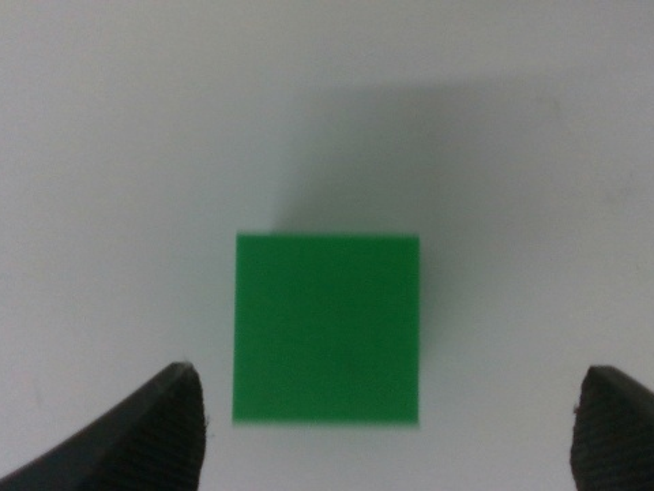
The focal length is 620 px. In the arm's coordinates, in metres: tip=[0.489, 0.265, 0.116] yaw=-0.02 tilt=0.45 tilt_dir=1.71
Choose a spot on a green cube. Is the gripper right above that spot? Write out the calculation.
Green cube: pixel (326, 328)
Spot straight below the gripper: (393, 375)
Gap right in the picture ≈ -0.017 m
Gap up in the picture ≈ 0.014 m
Picture right, in the arm's axes = (cos(yaw), sin(yaw)) = (cos(-0.02), sin(-0.02)) = (1.000, -0.020)
Picture up, in the arm's axes = (-sin(yaw), cos(yaw)) = (0.020, 1.000)
Move = gap right · picture right + gap up · picture up = -0.017 · (1.000, -0.020) + 0.014 · (0.020, 1.000) = (-0.017, 0.014) m
New position = tip + move = (0.489, 0.265) + (-0.017, 0.014) = (0.472, 0.279) m
Distance to move = √((-0.017)² + 0.014²) = 0.022 m
Lined up (within 0.02 m)? 0.022 ≥ 0.02, so no
